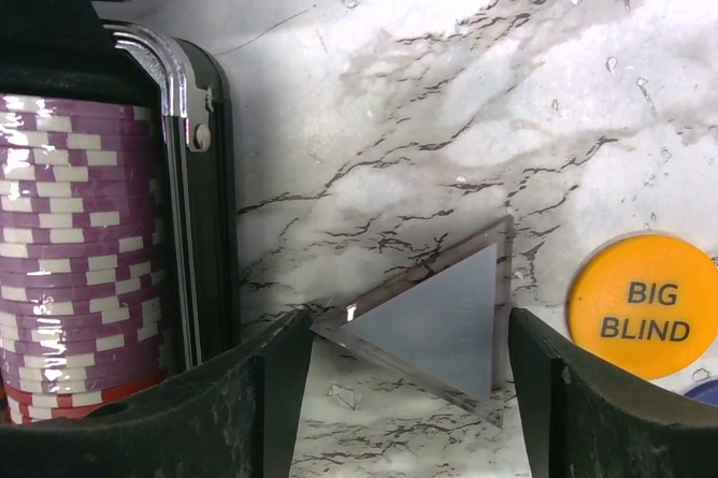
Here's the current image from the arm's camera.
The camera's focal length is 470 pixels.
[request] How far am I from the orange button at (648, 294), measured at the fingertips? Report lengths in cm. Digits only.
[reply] 7.5
